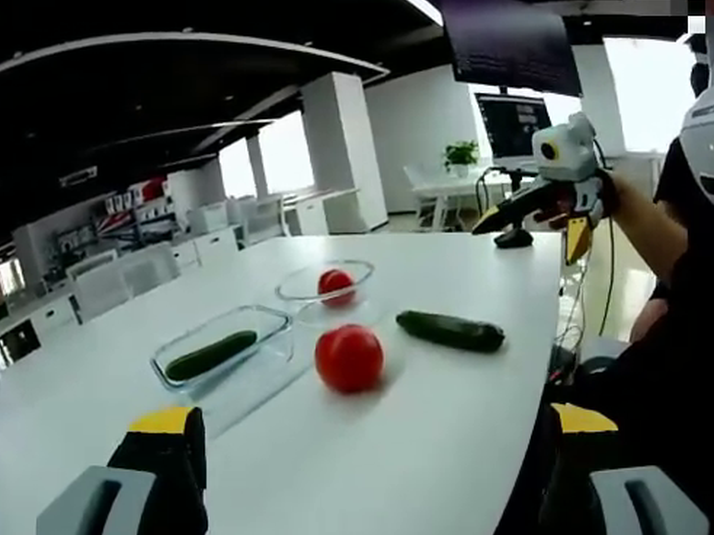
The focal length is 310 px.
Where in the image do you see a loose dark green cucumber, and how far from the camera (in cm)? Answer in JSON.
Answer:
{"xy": [450, 329], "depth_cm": 35.6}

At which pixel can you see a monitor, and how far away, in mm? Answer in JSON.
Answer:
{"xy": [508, 125], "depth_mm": 816}

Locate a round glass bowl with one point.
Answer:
(293, 288)

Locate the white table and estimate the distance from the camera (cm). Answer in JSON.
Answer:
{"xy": [377, 490], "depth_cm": 19.5}

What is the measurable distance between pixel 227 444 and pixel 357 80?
494.8 centimetres

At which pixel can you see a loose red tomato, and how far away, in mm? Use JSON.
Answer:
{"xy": [349, 359], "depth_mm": 304}

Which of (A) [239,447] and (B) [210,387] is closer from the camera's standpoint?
(A) [239,447]

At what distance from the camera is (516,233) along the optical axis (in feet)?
2.107

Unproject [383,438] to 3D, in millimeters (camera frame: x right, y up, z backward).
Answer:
(22, -156, -250)

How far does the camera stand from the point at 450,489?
181 mm

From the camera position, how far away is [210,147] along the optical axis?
602.7cm

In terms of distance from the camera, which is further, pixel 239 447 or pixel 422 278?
pixel 422 278

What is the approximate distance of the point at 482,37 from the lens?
2.153 ft

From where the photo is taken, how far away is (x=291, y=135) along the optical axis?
5564 millimetres

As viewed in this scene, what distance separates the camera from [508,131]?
818mm

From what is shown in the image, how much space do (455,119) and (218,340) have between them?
4.776 m

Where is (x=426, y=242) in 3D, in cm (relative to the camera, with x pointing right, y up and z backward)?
(19.1, 6.9, -82.8)

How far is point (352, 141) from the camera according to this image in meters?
4.156

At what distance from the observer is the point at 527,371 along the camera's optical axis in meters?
0.279

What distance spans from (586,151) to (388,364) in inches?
13.95

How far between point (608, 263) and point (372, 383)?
2614mm

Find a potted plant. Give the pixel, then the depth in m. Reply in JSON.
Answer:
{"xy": [463, 154], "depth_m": 2.618}

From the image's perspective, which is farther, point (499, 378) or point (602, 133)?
point (602, 133)
